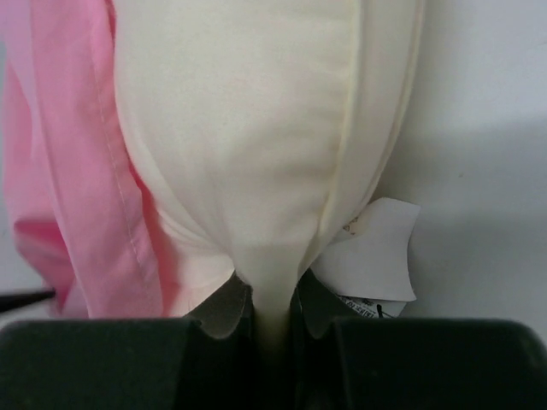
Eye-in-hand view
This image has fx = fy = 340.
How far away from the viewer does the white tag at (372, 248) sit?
Roughly 16.2 centimetres.
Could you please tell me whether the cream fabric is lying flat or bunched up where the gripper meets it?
Bunched up
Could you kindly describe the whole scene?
Cream fabric fills the middle of the view and narrows to where a dark gripper pinches it at the bottom. Pink fabric with a visible line of stitching lies on the left, and a white tag sticks out on the right. Everything is set against a plain, pale surface.
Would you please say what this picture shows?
A dark gripper is pinching a piece of cream fabric, with pink fabric beside it on a pale surface.
